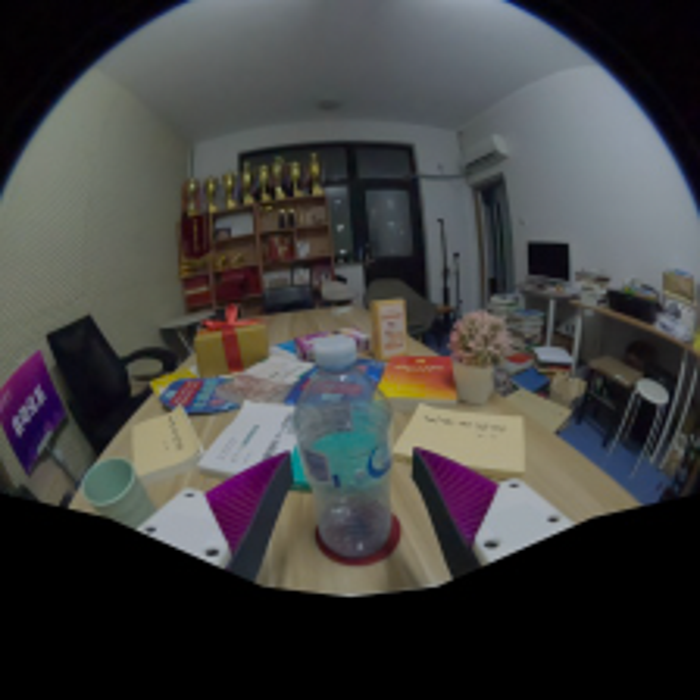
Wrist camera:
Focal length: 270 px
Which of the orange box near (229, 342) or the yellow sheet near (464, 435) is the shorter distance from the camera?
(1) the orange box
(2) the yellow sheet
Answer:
2
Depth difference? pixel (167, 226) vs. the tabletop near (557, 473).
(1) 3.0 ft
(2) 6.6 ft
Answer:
2
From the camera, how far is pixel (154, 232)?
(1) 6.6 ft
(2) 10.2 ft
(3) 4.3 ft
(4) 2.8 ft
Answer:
1
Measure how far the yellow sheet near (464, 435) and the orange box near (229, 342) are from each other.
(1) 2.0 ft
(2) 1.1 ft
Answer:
1
